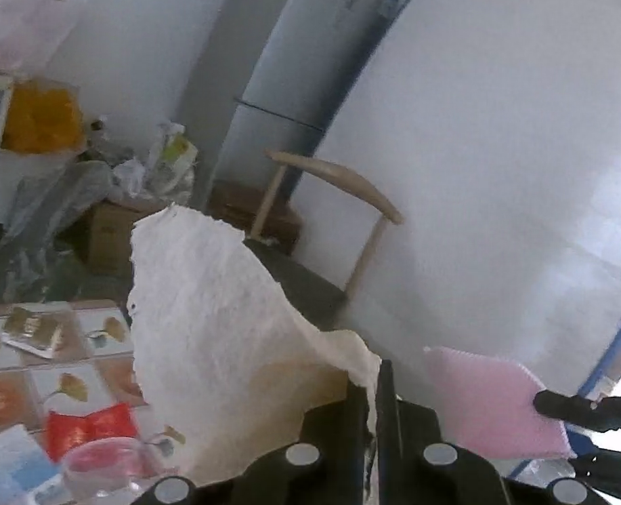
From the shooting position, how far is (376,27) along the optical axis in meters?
1.821

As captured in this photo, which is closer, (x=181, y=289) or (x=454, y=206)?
(x=181, y=289)

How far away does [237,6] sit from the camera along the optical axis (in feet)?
5.913

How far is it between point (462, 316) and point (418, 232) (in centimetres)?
34.3

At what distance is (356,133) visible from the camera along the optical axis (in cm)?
172.4

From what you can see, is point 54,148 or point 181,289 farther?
point 54,148

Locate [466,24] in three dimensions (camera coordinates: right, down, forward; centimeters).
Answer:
(60.2, -95.0, 144.3)

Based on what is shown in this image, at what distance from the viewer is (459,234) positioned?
1340 mm

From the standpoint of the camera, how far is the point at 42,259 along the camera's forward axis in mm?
1053

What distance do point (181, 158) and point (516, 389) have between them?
5.750ft

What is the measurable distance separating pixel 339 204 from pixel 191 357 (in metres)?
1.634

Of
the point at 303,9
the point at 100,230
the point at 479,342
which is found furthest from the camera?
the point at 303,9

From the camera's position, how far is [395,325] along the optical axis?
1452 mm

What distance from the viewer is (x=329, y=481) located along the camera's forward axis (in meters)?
0.074

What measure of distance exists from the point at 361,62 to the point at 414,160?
28.52 inches

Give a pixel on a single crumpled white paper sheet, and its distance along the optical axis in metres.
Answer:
(221, 343), 0.117 metres

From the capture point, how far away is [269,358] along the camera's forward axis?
115 millimetres

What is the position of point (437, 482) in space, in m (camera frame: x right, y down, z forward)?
(0.024, 0.045, 0.070)
